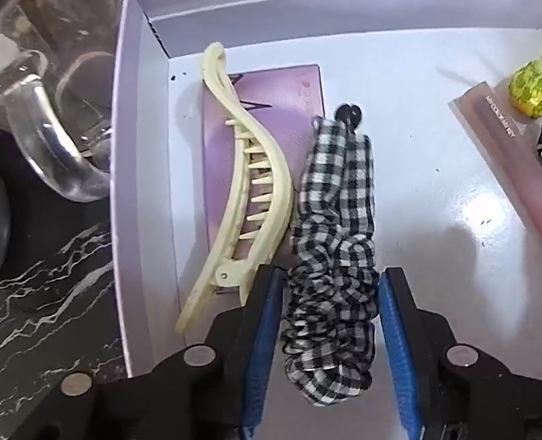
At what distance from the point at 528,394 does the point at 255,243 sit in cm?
9.0

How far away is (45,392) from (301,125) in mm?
178

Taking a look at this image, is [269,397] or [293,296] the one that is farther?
[269,397]

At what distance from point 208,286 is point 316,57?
113 mm

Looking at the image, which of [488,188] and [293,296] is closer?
[293,296]

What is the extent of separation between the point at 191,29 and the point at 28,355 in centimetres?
17.6

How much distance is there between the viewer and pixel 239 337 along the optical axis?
3.51 inches

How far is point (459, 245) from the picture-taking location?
0.161m

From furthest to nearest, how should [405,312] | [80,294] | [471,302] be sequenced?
[80,294] → [471,302] → [405,312]

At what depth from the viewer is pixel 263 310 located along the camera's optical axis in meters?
0.100

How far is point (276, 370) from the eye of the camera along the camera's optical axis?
0.161 meters

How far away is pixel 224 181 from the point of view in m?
0.157

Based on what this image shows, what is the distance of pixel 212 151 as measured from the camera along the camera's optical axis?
0.160 meters

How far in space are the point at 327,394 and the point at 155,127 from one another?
0.120 meters

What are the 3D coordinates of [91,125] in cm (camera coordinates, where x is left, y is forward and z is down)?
(6.4, 13.3, -3.1)

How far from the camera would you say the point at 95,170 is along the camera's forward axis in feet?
0.368

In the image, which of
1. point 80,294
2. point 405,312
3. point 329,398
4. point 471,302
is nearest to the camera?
point 405,312

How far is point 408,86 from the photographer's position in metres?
0.172

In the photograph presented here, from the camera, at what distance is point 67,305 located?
0.581ft

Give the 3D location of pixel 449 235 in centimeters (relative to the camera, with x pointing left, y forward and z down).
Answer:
(-7.4, 16.2, 0.8)

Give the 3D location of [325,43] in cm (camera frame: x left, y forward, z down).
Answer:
(-2.4, 17.8, -8.1)

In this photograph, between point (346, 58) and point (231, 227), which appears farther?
point (346, 58)
